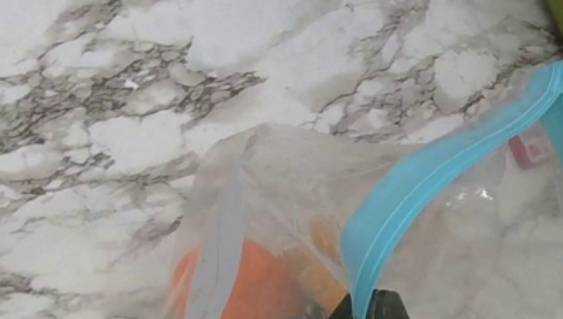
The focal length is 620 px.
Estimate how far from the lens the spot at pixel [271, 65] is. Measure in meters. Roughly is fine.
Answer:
0.47
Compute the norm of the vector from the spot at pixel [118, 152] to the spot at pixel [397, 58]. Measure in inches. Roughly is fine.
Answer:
9
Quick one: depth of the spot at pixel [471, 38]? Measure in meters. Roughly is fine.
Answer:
0.53
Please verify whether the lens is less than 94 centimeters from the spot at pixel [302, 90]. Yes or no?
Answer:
Yes.
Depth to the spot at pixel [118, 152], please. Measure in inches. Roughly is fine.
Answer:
17
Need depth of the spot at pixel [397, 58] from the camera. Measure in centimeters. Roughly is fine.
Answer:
50
